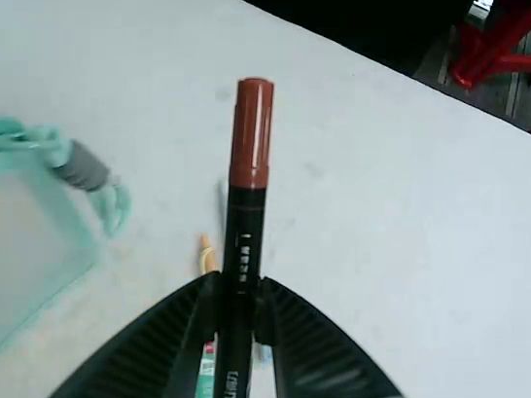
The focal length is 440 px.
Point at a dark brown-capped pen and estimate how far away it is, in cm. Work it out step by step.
Pixel: (249, 171)
Edge pixels: (248, 188), (255, 78)
Apparent size = √((255 - 248)² + (188 - 78)²) = 110 px
True size ≈ 3.1 cm
Distance from the camera = focal length · true size / apparent size = 440 · 3.1 / 110 = 12.4 cm
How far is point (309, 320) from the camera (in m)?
0.11
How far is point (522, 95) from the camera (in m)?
1.51
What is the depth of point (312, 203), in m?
0.39
